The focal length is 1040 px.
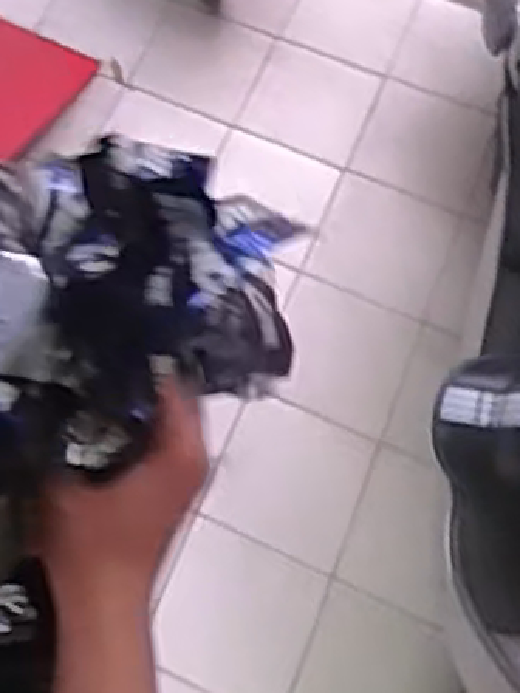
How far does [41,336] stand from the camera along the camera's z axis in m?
0.50

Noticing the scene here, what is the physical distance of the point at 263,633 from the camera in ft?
5.04

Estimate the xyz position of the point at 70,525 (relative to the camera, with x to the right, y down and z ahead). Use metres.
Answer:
(-0.090, 0.083, 0.504)

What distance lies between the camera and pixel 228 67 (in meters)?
1.86

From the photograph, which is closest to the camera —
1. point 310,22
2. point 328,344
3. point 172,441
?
point 172,441

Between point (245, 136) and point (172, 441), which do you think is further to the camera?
point (245, 136)

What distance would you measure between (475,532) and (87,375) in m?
0.87

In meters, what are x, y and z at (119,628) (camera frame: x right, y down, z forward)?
(-0.064, 0.123, 0.488)

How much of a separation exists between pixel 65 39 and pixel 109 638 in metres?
1.58

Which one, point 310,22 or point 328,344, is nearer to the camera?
point 328,344

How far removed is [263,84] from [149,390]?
4.652 ft

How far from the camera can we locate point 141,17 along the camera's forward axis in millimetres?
1896

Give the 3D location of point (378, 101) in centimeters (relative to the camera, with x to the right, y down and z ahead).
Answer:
(20.6, -42.3, 179.2)

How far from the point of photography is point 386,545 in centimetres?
153.3

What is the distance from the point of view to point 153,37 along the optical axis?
6.186 feet

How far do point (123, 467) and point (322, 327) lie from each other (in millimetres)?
1201

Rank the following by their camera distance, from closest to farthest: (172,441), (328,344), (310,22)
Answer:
(172,441) → (328,344) → (310,22)

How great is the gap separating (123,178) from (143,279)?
2.04 inches

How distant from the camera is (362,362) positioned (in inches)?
66.14

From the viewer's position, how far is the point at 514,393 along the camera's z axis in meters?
1.21

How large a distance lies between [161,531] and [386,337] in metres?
1.20

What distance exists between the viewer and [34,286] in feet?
1.63

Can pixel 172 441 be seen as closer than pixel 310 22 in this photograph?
Yes
